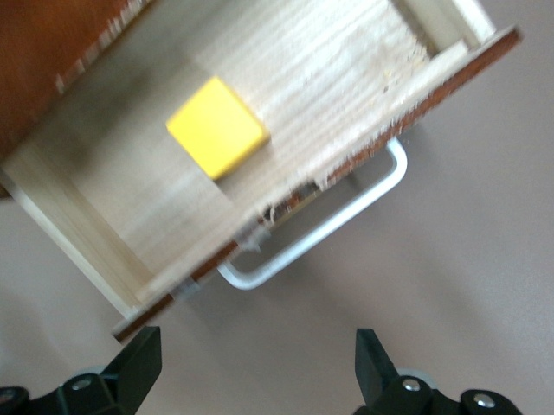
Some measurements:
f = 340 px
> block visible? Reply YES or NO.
YES
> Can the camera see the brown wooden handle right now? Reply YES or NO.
NO
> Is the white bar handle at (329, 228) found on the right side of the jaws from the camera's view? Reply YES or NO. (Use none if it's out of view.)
YES
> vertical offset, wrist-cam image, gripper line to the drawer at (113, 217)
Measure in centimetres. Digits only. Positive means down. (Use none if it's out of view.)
-4.5
